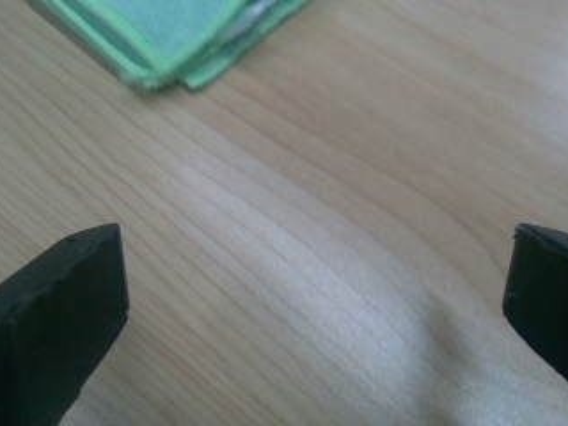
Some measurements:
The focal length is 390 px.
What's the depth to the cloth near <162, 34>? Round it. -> 17 cm
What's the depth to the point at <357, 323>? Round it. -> 12 cm
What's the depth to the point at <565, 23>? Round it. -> 18 cm
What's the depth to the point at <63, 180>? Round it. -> 14 cm
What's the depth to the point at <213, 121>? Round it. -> 16 cm
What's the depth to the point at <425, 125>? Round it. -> 15 cm
